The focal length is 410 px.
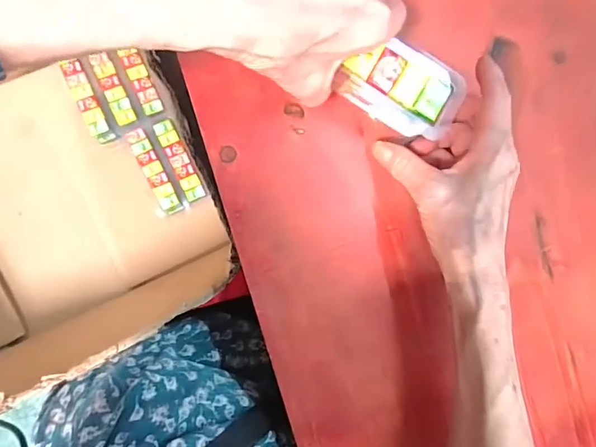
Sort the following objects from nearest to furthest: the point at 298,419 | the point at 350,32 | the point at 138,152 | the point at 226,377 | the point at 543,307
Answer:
the point at 350,32 < the point at 298,419 < the point at 543,307 < the point at 226,377 < the point at 138,152

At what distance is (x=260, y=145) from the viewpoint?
0.939ft

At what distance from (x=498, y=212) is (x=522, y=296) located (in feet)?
0.369

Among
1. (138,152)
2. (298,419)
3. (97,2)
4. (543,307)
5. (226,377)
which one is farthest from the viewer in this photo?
(138,152)

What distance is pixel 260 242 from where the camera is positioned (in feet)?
0.950

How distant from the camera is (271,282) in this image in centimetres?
29.0

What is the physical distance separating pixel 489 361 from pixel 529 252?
0.123m

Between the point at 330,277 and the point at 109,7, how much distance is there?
0.209m

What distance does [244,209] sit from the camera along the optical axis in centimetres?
28.7

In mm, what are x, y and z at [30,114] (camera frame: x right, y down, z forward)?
(-384, -157, 584)

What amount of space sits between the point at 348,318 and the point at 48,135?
538 millimetres

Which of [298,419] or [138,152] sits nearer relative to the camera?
[298,419]

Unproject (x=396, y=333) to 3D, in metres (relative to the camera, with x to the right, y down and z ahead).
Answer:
(0.074, 0.083, 0.306)

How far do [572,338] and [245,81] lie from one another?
0.326 m

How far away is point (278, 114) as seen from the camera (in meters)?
0.288

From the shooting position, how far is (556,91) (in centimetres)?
31.9

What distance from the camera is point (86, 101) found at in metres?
0.570

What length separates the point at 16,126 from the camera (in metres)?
0.583

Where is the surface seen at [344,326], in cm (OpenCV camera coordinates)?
(3.4, 7.5, 29.7)

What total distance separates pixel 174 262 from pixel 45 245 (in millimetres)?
191

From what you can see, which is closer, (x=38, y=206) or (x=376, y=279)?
(x=376, y=279)

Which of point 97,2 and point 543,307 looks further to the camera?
point 543,307

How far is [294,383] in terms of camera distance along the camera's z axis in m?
0.293
